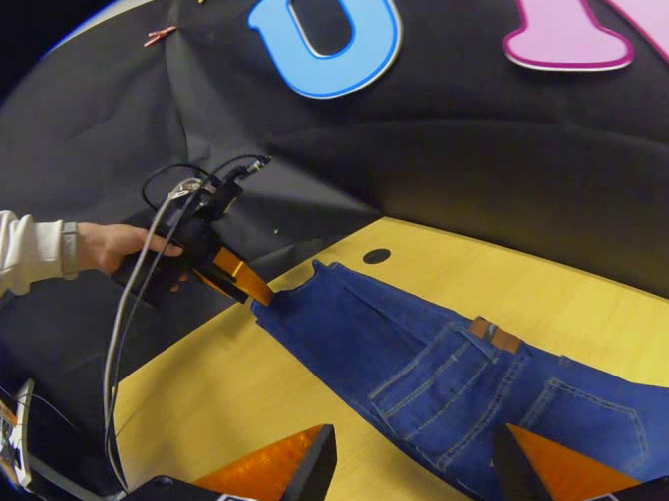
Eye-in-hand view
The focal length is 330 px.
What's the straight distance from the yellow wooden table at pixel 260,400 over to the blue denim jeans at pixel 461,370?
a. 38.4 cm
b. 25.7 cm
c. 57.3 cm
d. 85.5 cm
b
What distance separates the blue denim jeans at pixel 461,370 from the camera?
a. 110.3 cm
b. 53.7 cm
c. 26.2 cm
c
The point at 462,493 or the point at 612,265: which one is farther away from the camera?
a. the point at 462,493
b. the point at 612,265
b
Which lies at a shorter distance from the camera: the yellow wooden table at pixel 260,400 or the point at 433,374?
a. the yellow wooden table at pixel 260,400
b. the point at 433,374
b
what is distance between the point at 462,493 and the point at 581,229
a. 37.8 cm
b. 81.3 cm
a
